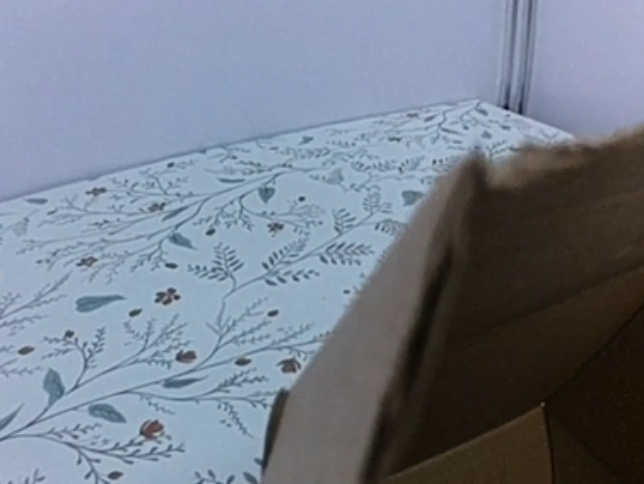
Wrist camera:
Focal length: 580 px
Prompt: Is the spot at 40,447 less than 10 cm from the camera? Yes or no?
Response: No

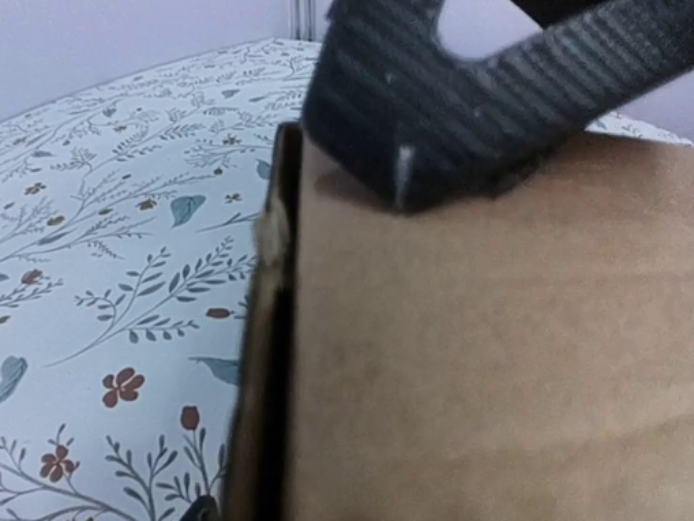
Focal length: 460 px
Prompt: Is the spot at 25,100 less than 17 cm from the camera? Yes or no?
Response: No

